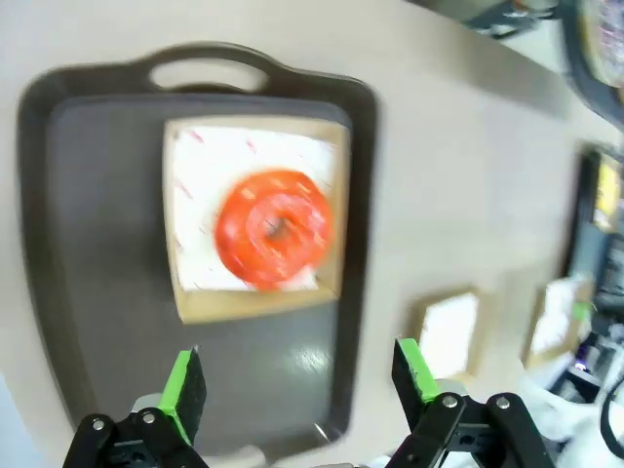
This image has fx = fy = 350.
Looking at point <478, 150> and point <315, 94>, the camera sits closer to point <315, 94>.
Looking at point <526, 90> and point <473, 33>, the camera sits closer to point <473, 33>.
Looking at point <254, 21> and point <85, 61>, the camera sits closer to point <85, 61>.
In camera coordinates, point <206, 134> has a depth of 25cm.
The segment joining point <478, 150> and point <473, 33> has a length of 15cm.
